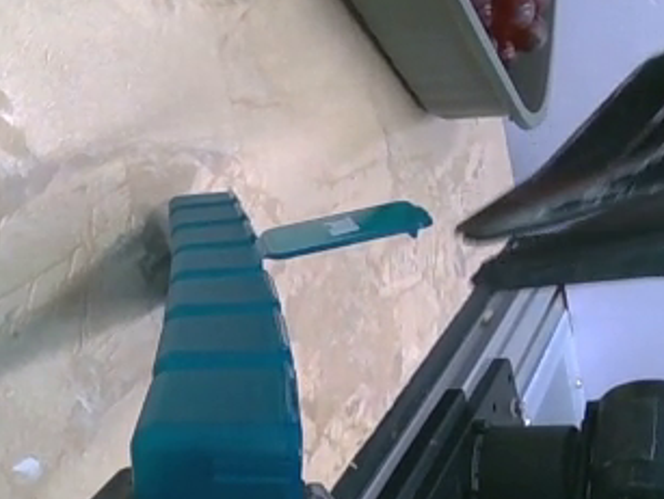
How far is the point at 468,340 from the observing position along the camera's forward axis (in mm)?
561

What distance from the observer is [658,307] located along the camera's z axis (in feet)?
2.431

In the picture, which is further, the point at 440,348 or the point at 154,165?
the point at 440,348

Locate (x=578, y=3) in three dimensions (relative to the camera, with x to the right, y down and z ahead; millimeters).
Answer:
(185, -184, 681)

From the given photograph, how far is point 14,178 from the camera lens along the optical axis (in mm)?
240

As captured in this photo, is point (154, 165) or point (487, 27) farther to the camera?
point (487, 27)

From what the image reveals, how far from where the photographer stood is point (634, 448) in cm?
43.7

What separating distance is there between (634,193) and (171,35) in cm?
18.2

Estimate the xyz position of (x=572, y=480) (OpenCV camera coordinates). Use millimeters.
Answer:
(133, 128, 464)

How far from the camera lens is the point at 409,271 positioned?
489mm

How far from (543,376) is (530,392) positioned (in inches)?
1.59

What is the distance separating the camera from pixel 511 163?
73.5cm

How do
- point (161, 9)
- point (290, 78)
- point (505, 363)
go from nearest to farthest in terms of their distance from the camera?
point (161, 9) < point (290, 78) < point (505, 363)

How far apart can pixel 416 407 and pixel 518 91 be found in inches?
7.71

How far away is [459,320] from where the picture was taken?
0.552 meters

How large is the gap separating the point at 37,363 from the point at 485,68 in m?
0.295

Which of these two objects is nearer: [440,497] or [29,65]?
[29,65]

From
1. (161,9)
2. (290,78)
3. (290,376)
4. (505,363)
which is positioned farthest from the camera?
(505,363)

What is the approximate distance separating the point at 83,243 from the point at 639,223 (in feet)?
0.524

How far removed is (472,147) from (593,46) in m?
0.156

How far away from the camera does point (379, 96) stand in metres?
0.474

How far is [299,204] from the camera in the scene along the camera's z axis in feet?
1.257

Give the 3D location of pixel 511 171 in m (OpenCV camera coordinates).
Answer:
(0.140, -0.059, 0.690)
